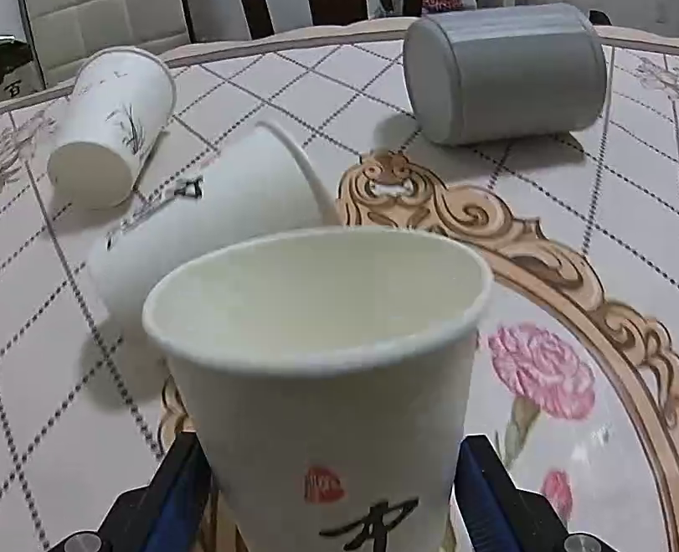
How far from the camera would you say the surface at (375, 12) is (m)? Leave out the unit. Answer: 1.876
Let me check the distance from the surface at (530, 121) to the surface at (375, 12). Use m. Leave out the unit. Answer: 1.877
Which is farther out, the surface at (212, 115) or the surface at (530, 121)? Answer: surface at (212, 115)
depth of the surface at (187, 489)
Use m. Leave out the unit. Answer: 0.091
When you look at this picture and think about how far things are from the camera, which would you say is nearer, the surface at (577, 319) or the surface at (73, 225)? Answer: surface at (577, 319)
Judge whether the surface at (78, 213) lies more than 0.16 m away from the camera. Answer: Yes.
